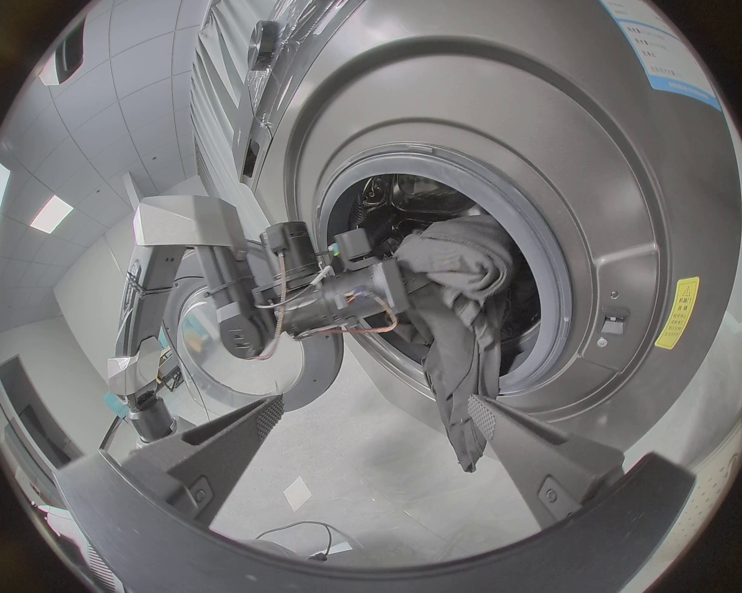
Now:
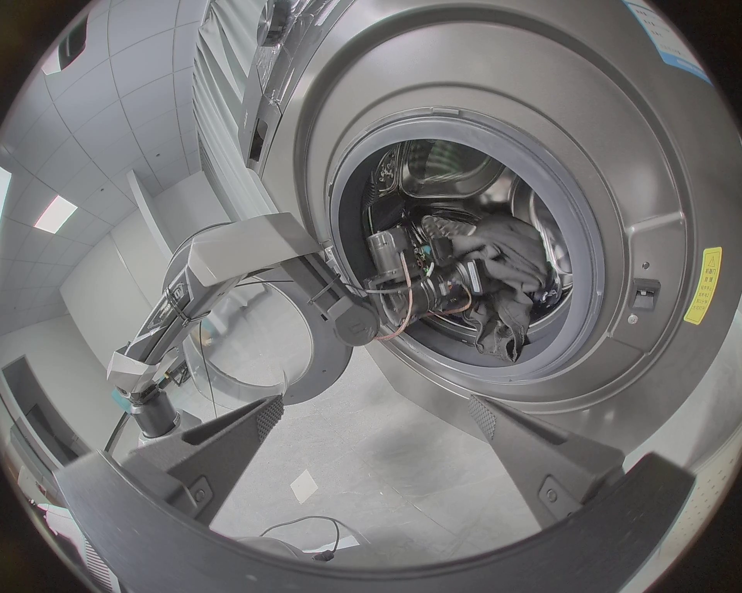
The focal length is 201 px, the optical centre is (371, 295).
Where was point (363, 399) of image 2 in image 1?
[354, 407]
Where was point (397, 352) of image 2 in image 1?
[384, 362]
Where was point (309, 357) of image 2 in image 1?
[300, 367]
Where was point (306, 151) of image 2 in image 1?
[295, 174]
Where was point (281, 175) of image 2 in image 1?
[273, 193]
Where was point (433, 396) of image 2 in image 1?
[422, 405]
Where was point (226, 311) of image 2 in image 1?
[219, 317]
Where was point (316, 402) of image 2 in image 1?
[308, 409]
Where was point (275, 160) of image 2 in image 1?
[267, 180]
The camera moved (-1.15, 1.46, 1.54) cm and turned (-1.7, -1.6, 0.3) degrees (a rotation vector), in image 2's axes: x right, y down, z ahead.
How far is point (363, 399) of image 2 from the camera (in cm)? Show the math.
Same point in image 1: (354, 407)
Lens distortion: too large to triangulate
Depth by eye ≈ 68.1 cm
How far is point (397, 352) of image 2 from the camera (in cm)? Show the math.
Same point in image 1: (384, 362)
Lens distortion: small
Corrected for the turn = (384, 362) rotated by (1.7, 1.6, -0.3) degrees = (390, 355)
Disparity in x = 390 − 397 = -7 px, too small to triangulate
Depth by eye ≈ 39.9 cm
